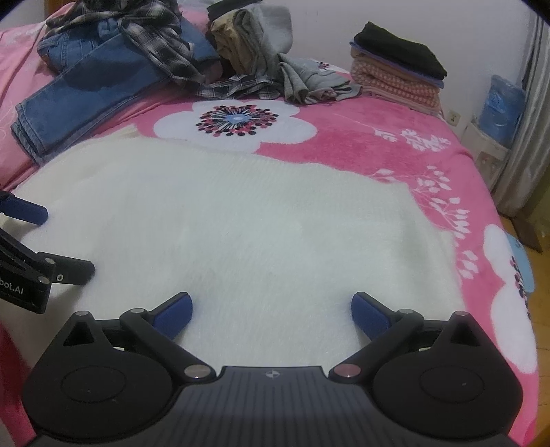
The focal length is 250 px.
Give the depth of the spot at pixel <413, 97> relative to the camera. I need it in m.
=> 0.495 metres.
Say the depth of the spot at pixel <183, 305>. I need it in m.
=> 0.122 metres.
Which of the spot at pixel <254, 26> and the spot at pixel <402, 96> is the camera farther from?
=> The spot at pixel <402, 96>.
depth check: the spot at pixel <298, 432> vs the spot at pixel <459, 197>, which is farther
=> The spot at pixel <459, 197>.
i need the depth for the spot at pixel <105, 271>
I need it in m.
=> 0.153 metres.
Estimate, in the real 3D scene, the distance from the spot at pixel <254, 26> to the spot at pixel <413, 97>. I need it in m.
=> 0.409 metres.
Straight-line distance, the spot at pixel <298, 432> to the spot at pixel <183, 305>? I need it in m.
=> 0.098 metres.
